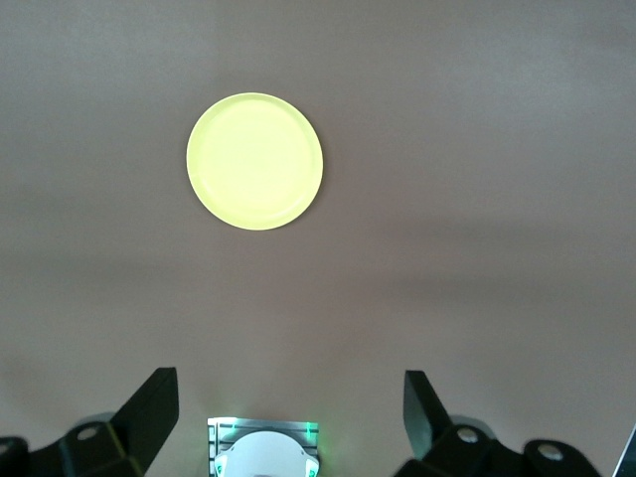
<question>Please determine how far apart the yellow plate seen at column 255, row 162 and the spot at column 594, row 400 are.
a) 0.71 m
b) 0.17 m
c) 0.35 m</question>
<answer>a) 0.71 m</answer>
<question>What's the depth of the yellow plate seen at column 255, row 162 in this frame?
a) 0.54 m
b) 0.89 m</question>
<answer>a) 0.54 m</answer>
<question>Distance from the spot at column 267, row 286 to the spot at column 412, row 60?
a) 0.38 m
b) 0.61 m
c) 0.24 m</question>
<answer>a) 0.38 m</answer>
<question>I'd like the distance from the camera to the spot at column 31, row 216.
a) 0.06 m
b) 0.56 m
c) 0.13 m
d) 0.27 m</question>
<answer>b) 0.56 m</answer>
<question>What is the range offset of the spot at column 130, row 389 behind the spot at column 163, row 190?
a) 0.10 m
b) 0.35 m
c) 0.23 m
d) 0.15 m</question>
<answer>a) 0.10 m</answer>
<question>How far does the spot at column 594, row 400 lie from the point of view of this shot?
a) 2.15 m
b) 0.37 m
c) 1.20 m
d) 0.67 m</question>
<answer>d) 0.67 m</answer>
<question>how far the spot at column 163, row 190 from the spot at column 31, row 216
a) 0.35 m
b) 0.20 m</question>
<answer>b) 0.20 m</answer>
